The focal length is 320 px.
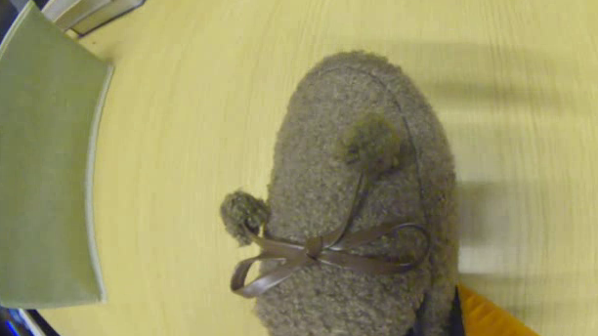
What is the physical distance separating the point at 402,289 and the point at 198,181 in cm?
15.9

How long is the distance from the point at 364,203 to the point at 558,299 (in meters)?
0.14

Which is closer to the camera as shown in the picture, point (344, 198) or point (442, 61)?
point (344, 198)

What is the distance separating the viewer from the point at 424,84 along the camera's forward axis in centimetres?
17.6

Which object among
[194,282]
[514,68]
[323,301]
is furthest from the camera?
[194,282]

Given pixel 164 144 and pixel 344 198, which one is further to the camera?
pixel 164 144

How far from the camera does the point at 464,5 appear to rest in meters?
0.18

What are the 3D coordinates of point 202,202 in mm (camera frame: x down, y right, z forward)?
(25, -67, 204)

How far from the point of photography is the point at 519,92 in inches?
6.12

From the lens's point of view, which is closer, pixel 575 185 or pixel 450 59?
pixel 575 185

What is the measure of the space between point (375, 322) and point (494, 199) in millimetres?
108

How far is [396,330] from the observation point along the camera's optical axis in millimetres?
91

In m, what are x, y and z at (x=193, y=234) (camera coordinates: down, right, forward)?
(0.049, -0.075, 0.202)

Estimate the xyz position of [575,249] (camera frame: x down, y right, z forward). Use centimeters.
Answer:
(5.8, 15.0, 12.2)

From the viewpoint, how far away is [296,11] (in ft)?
0.74

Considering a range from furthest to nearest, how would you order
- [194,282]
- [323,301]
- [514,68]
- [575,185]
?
1. [194,282]
2. [514,68]
3. [575,185]
4. [323,301]

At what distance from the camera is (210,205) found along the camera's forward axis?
0.20 metres

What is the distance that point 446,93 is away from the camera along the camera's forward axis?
0.17 m

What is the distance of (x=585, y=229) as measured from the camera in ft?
0.40

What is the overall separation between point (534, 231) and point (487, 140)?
68mm

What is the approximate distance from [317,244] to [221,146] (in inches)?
5.19

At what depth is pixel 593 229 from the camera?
0.12 metres

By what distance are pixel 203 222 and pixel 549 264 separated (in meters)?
0.21
